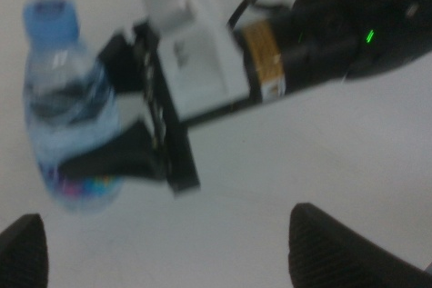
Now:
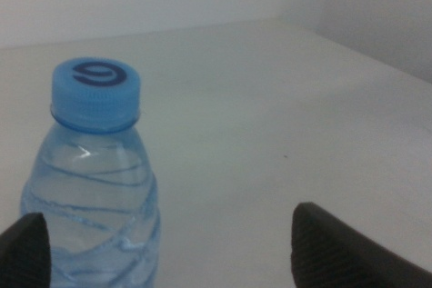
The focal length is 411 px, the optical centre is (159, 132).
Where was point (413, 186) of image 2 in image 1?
[335, 122]
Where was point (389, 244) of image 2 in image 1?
[303, 176]
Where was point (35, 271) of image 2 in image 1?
on the gripper
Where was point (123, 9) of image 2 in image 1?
out of view
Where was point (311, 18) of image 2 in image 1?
out of view
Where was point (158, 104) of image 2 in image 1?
hidden
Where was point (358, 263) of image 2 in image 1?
on the gripper
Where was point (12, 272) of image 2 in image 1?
on the gripper
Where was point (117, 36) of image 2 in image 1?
out of view
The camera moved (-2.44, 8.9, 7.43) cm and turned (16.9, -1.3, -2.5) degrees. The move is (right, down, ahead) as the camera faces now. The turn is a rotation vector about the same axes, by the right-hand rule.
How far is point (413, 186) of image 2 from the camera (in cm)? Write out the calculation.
In image 1: (335, 122)
Lens distortion: small
Without the rotation = (335, 122) rotated by (-16.9, 1.3, 2.5) degrees = (351, 255)
Shift in y = 255 - 186 = 69 px
Pixels from centre = 255 - 132 = 123 px
Depth = (focal length * move down - pixels from centre * move ahead) / shift = (411 * 8.9 - 123 * 7.43) / 69 = (3657.9 - 913.89) / 69 = 2744.01 / 69 = 39.8 cm
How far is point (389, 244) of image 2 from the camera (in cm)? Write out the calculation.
In image 1: (303, 176)
Lens distortion: small
Without the rotation = (303, 176) rotated by (-16.9, 1.3, 2.5) degrees = (321, 315)
Shift in y = 315 - 244 = 71 px
Pixels from centre = 315 - 132 = 183 px
Depth = (focal length * move down - pixels from centre * move ahead) / shift = (411 * 8.9 - 183 * 7.43) / 71 = (3657.9 - 1359.69) / 71 = 2298.21 / 71 = 32.4 cm
